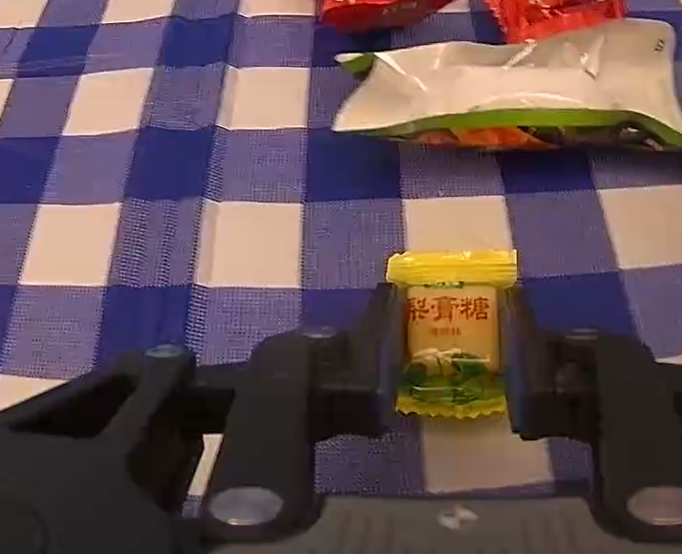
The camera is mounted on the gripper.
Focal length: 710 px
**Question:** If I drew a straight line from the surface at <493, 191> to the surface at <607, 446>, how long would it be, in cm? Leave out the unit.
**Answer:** 13.3

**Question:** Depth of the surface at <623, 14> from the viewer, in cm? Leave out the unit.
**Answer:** 21.2

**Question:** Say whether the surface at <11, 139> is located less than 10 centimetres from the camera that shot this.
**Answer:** Nope.

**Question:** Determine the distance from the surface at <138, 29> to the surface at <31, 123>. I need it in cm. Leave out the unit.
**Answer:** 5.4

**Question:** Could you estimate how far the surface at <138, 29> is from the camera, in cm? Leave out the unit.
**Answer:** 24.2

